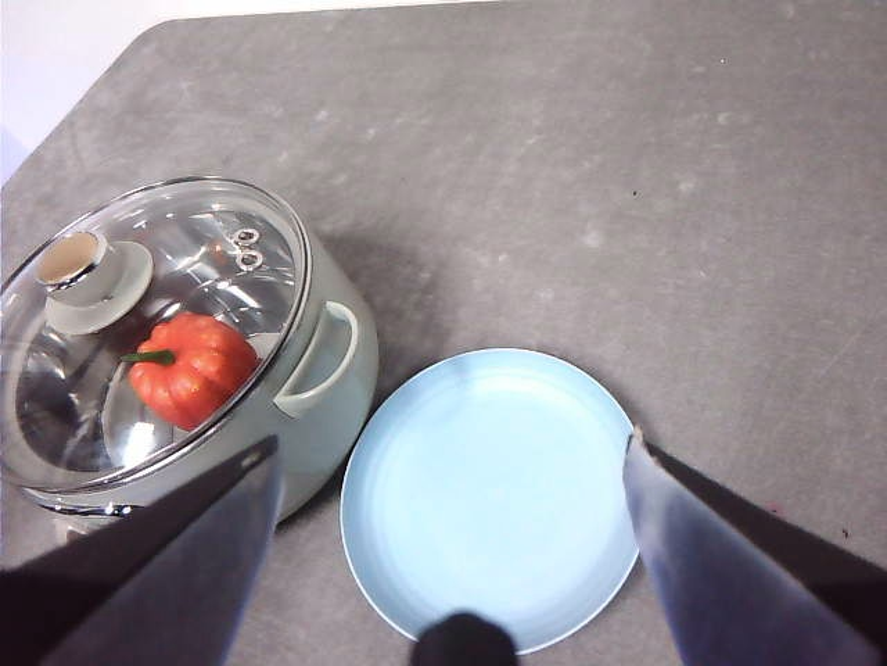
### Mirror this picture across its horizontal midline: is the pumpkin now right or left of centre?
Left.

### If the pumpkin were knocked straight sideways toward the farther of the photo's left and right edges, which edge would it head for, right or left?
Right.

